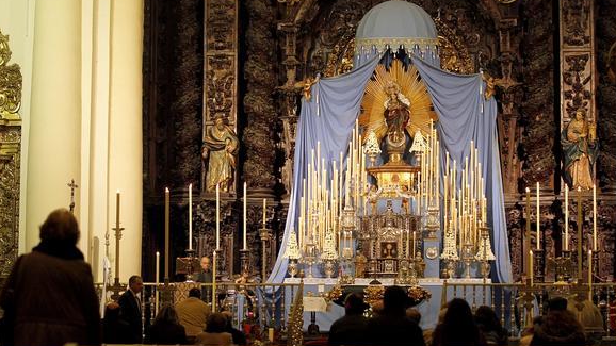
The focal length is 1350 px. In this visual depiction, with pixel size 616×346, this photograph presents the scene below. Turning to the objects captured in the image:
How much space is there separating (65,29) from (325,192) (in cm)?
568

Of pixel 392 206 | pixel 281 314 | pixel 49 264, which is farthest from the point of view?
pixel 392 206

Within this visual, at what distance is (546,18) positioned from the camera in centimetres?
2489

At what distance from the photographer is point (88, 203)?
21.6 m

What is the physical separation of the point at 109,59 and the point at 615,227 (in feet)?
30.7

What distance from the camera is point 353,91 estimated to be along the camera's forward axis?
24.0 meters

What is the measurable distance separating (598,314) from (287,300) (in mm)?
8251

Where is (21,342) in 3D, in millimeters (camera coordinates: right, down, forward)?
(-1847, 1094, 8682)

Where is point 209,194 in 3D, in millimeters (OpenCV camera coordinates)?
(-1796, 388, 24527)

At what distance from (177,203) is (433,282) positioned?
234 inches

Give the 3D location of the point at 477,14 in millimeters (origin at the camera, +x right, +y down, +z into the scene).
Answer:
(3242, -3028, 25686)

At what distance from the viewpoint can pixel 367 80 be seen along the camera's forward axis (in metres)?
23.9

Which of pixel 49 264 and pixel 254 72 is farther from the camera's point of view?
pixel 254 72

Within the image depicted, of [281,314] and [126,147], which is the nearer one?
[281,314]

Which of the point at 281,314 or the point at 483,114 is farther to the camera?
the point at 483,114

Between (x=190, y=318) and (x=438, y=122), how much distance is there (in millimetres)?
9763

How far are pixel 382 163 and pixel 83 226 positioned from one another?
5762 mm

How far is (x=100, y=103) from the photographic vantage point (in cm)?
2273

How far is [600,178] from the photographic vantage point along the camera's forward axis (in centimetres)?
2423

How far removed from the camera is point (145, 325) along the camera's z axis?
19.6m

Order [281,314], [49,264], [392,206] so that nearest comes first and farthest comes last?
[49,264]
[281,314]
[392,206]

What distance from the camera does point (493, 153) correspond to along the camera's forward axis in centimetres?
2349

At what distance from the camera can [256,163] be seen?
25.0m
